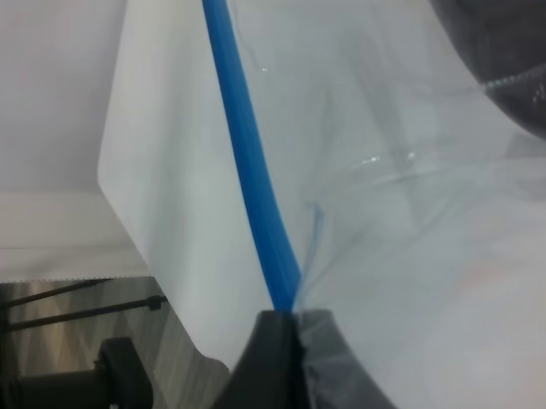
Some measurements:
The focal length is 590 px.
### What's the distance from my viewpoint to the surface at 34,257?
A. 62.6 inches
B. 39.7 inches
A

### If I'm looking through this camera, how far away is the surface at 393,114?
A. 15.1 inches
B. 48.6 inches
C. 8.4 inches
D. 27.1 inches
A

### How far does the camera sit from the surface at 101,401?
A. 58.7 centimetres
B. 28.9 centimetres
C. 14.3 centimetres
A

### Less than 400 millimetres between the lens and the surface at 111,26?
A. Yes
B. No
B

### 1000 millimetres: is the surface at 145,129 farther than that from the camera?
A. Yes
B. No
B

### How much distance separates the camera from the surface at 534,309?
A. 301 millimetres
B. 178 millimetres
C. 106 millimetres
A

